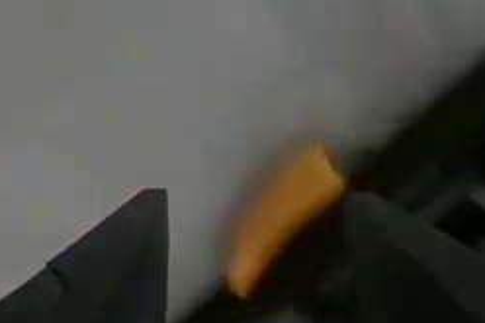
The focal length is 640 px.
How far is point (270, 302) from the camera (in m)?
0.216
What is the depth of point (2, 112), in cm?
16.0
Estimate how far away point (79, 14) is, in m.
0.150
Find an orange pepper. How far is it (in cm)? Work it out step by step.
Position in the image: (284, 214)
Edges: (251, 194), (295, 236)
Size in the image = √((295 - 251)² + (236 - 194)²) = 61 px
True size ≈ 1.9 cm
Distance from the camera = focal length × true size / size in the image = 640 × 1.9 / 61 = 19.9 cm
